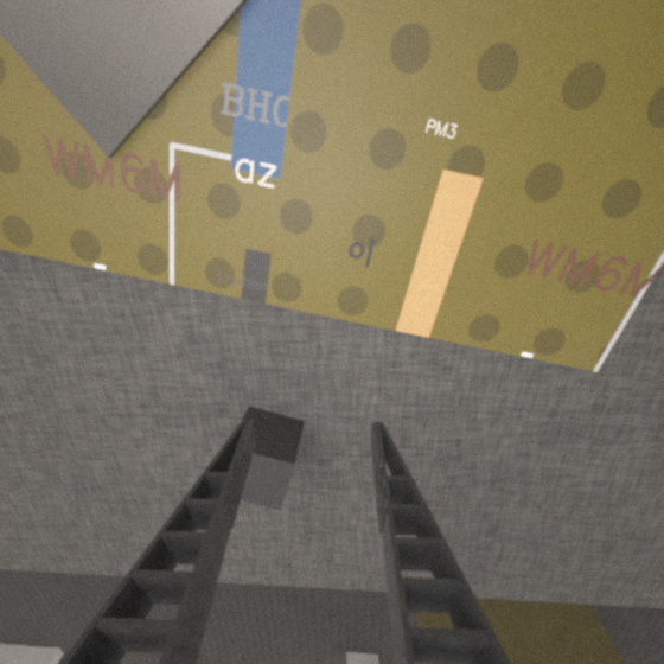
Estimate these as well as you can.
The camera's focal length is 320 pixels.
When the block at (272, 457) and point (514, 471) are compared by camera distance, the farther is point (514, 471).
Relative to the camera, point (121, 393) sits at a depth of 23.1 cm.
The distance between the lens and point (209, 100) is 15.7 cm.
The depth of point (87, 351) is 21.9 cm.
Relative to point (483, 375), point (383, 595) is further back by 127.9 cm.
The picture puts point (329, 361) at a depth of 21.0 cm.
